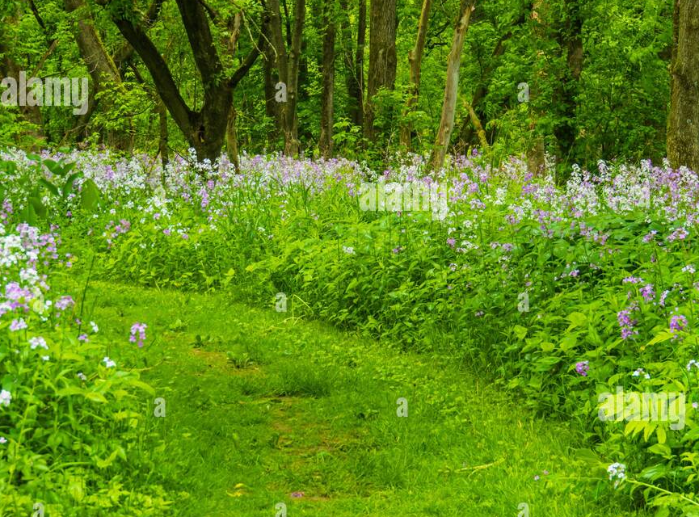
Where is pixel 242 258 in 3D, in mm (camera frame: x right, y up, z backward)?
(-1328, -3, -11229)

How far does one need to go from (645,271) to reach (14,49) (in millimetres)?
14760

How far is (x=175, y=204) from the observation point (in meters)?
13.1

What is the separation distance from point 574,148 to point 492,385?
919 centimetres

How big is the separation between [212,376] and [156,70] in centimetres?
828

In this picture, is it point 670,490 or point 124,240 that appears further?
point 124,240

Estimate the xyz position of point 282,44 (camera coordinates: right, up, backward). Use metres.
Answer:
(-1.73, 5.56, -23.27)

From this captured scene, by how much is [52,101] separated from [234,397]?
17.3 metres

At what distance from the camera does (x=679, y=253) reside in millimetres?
6545

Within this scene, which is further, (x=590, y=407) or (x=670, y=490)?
(x=590, y=407)

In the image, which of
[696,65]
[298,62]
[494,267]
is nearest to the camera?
[494,267]

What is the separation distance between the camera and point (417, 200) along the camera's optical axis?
10745 mm

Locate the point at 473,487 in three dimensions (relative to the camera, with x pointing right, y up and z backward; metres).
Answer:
(0.77, -1.43, -5.59)

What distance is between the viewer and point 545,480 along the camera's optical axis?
5.48m

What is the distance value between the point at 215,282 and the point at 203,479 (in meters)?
5.61

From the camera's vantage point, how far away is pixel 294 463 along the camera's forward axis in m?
6.08

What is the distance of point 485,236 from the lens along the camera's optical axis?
29.5 ft

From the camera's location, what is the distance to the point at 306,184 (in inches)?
537

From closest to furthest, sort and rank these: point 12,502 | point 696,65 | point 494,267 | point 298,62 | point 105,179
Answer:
1. point 12,502
2. point 494,267
3. point 696,65
4. point 105,179
5. point 298,62

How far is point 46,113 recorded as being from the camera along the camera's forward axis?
32.0m

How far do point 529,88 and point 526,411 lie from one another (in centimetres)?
1010

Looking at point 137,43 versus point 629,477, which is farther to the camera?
point 137,43

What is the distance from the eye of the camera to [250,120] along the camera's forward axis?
33477 mm
